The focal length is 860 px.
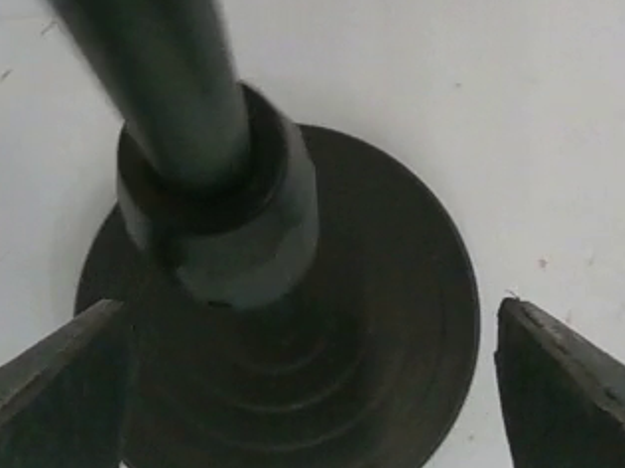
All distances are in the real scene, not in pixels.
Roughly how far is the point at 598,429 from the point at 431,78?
169 millimetres

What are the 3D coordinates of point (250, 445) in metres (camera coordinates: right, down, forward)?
(-0.016, 0.054, 0.220)

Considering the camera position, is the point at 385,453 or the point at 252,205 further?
the point at 385,453

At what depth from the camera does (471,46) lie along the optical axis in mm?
256

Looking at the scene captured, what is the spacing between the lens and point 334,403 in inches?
8.71

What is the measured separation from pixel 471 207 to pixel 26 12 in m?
0.147

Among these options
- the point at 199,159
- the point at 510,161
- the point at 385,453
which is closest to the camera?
the point at 199,159

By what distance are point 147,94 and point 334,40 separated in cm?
20.1

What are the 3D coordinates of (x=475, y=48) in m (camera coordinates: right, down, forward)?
(0.049, -0.056, 0.256)

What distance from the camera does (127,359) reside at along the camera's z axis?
14.5cm

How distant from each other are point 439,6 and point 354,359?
0.367 ft

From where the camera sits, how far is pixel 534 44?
0.256 meters

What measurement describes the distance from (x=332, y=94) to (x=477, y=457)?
11.1 centimetres

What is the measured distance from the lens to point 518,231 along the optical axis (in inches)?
9.60

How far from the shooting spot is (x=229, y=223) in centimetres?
9.5

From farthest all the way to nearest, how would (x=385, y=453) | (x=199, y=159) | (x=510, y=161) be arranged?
1. (x=510, y=161)
2. (x=385, y=453)
3. (x=199, y=159)

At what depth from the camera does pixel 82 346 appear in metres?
0.120

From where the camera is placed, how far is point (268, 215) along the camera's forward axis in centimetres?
9.7

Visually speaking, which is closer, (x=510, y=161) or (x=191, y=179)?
(x=191, y=179)

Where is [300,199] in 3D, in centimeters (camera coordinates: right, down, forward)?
(-0.1, -0.4, 10.4)

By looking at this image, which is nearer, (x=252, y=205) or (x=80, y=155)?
(x=252, y=205)

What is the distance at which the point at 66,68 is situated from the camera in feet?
0.844

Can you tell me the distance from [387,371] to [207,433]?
49mm
